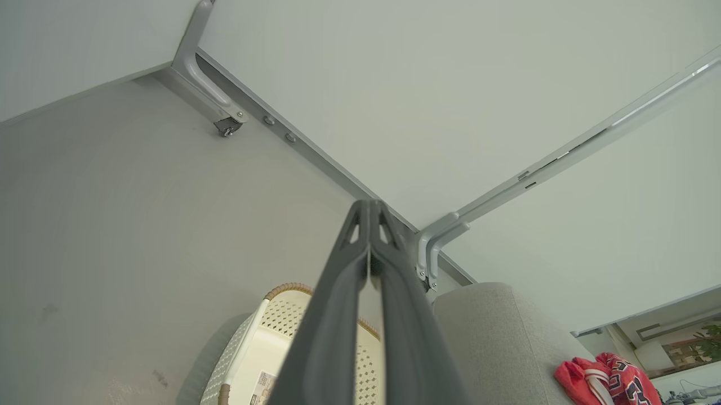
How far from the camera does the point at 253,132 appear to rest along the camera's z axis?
82.1 centimetres

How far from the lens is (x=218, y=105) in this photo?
680 millimetres

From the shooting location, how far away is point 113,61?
1.514 ft

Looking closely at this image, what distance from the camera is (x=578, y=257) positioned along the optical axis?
1.030 metres

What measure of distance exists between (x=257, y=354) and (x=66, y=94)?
0.536 meters

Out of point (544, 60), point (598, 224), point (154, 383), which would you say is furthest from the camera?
point (598, 224)

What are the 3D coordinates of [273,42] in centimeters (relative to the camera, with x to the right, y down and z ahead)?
(-22.7, -38.9, 70.5)

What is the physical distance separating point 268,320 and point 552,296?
123.2 cm

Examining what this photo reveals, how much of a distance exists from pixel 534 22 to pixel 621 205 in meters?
0.678

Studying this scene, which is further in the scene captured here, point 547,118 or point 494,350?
point 547,118

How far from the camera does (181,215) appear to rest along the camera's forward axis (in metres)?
0.544

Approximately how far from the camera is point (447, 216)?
3.219 ft

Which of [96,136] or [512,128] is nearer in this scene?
[96,136]

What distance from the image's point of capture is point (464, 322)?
65.7cm

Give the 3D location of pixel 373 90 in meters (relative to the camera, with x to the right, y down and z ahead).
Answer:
(0.034, -0.280, 0.752)

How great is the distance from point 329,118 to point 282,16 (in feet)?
0.910

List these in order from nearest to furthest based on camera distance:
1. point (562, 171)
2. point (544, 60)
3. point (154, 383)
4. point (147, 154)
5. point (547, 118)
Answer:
point (154, 383) < point (147, 154) < point (544, 60) < point (547, 118) < point (562, 171)

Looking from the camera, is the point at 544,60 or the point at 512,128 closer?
the point at 544,60

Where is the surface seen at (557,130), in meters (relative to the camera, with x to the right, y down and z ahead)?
(0.550, -0.175, 0.762)

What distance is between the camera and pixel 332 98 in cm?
77.8

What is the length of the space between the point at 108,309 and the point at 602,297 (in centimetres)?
163.2

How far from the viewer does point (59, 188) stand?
1.404ft

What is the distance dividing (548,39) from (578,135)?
296 millimetres
